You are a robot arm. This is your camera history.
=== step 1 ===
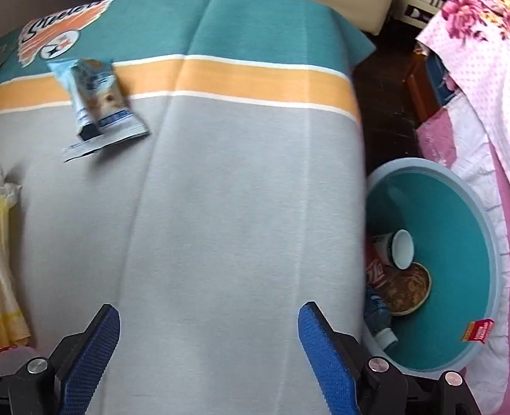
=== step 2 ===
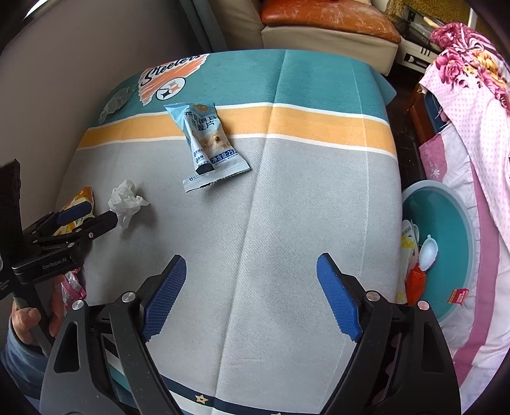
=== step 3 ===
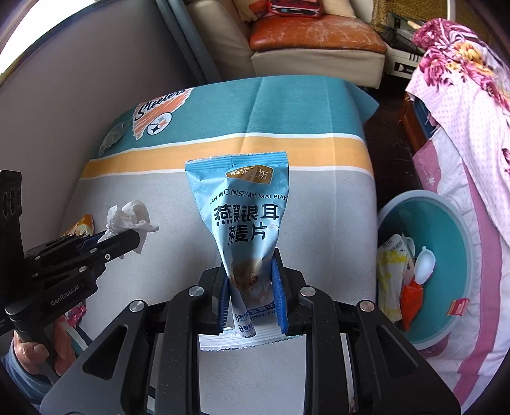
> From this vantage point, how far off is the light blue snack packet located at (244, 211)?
104mm
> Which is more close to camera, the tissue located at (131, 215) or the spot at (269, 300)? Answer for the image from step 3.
the spot at (269, 300)
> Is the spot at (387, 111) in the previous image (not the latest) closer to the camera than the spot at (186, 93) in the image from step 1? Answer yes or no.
no
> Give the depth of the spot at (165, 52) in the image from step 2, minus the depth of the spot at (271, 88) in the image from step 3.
290mm
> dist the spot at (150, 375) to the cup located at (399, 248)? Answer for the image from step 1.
336mm
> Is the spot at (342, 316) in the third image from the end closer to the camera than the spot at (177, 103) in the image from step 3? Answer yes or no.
yes
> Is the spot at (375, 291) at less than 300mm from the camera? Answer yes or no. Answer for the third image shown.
yes
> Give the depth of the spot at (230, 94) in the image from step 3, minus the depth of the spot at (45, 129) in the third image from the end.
89mm
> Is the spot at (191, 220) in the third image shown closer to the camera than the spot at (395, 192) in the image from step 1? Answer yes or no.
yes
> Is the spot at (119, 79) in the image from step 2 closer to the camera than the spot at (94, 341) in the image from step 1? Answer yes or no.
no
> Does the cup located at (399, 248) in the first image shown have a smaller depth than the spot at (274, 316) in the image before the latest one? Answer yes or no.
no
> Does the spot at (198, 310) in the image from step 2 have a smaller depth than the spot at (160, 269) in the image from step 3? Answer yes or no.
yes
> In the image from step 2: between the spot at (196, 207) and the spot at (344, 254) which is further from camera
the spot at (196, 207)
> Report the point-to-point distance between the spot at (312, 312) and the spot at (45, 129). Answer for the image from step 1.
278mm
